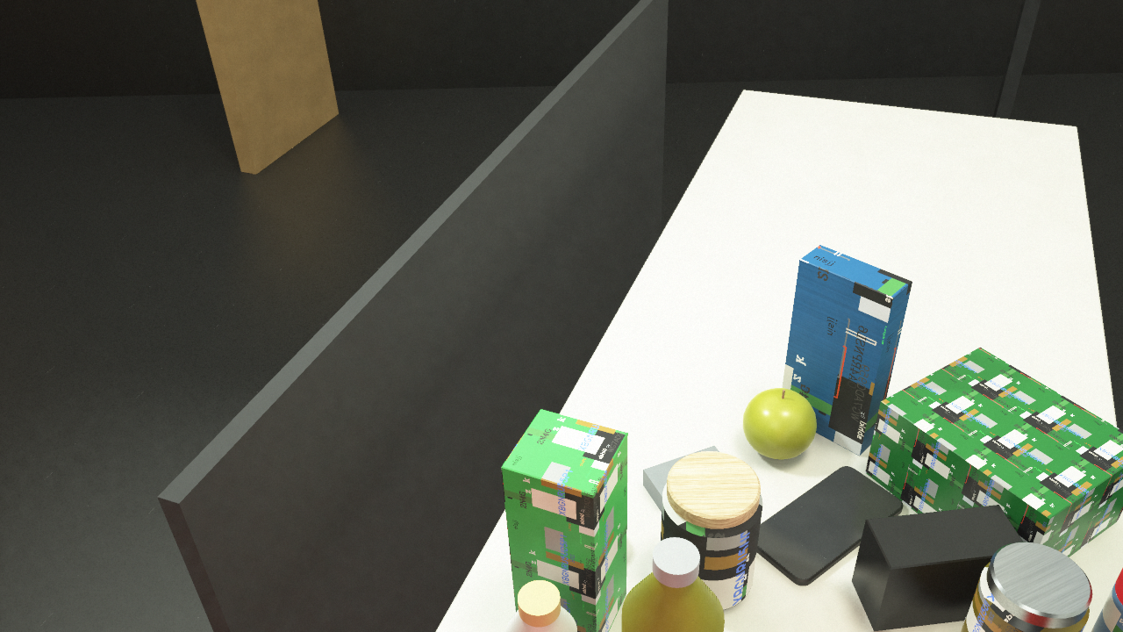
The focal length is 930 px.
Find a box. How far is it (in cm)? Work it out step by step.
Pixel: (844, 342)
Edge pixels: (789, 339), (893, 362)
Size in the image = √((893 − 789)² + (362 − 339)²) = 107 px
Physical size ≈ 10.2 cm
Distance = focal length × physical size ÷ size in the image = 930 × 10.2 ÷ 107 = 88.7 cm
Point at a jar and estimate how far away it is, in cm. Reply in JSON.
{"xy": [1030, 592], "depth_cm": 65.7}
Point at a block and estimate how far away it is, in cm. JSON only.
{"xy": [926, 564], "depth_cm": 72.8}
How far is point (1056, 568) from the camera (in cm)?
67.3
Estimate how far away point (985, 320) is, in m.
1.113
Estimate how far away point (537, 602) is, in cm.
65.0
